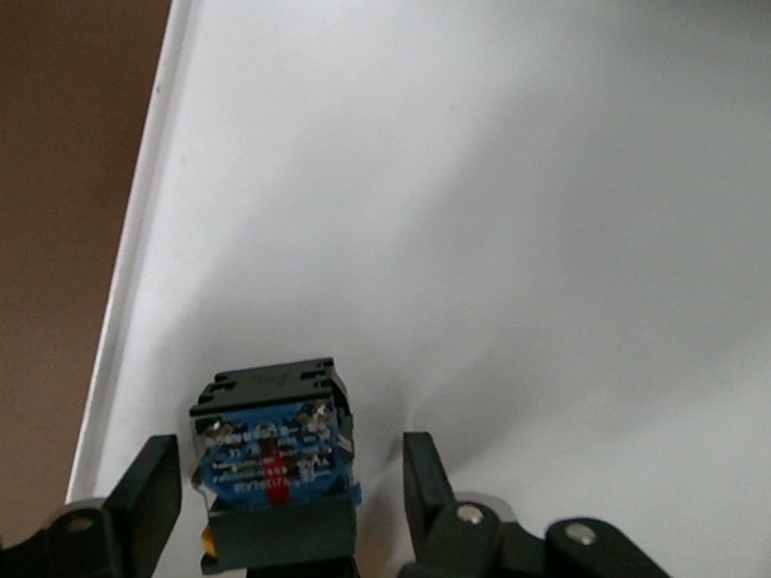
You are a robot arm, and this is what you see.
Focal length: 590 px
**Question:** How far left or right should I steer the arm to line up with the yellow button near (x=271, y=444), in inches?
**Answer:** Left by 0.1 inches

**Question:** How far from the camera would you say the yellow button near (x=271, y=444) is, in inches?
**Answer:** 5.3 inches

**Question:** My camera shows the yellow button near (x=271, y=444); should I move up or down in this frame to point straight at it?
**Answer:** Up

